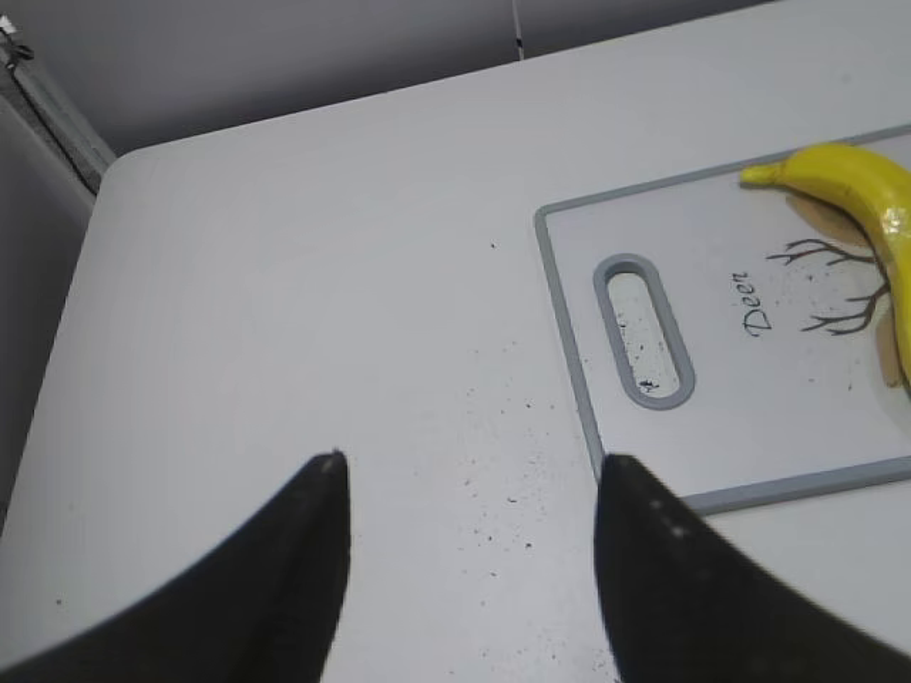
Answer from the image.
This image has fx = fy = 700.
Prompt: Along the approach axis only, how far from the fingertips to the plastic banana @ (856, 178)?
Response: ~31.4 cm

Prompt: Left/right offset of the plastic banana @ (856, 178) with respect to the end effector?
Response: Right 22.6 cm

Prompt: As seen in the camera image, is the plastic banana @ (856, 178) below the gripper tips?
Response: No

